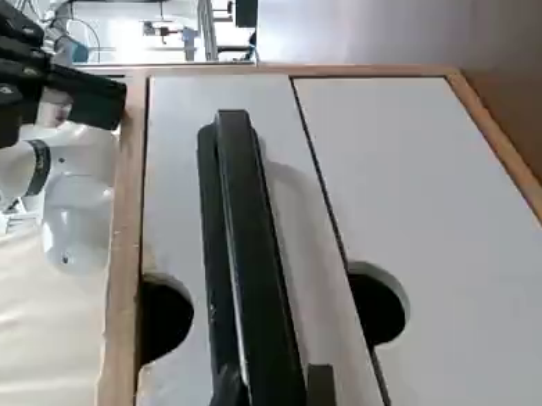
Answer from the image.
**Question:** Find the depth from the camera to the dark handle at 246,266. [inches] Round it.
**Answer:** 7 in

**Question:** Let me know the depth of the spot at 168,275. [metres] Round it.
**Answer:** 0.21 m

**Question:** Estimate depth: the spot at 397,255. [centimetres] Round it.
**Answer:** 22 cm

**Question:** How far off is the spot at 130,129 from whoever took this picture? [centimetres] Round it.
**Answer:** 28 cm

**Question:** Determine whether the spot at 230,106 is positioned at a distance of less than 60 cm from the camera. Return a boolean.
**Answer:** True

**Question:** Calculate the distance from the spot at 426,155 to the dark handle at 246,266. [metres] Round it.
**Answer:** 0.14 m

